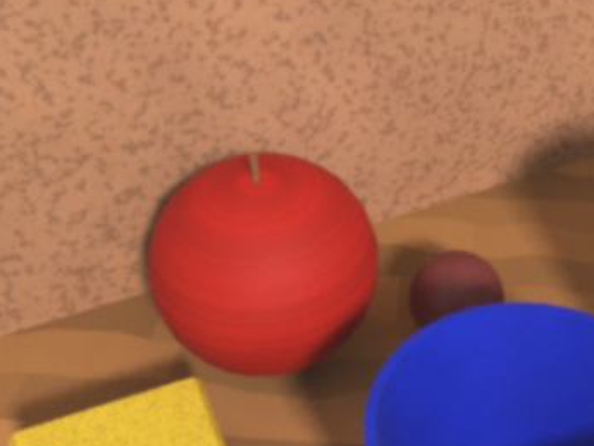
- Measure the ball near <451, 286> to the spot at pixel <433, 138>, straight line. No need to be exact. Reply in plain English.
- The direct distance between the ball near <451, 286> and the spot at pixel <433, 138> works out to 9 centimeters.
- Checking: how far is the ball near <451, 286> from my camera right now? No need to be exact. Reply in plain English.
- The distance from the camera to the ball near <451, 286> is 36 centimeters.
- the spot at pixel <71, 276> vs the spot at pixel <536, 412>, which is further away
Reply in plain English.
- Between the spot at pixel <71, 276> and the spot at pixel <536, 412>, the one lying at greater depth is the spot at pixel <71, 276>.
